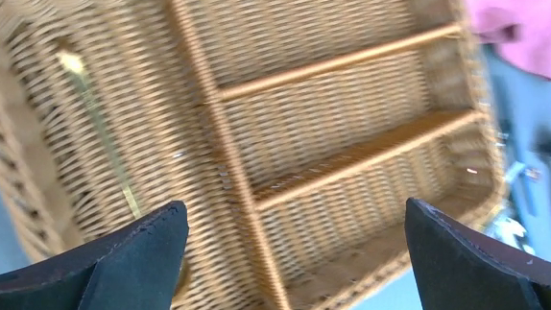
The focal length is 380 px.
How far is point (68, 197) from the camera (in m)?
0.259
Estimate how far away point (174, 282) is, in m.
0.135
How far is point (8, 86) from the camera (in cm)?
22.2
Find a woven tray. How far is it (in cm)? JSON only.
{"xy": [283, 83], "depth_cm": 29.3}
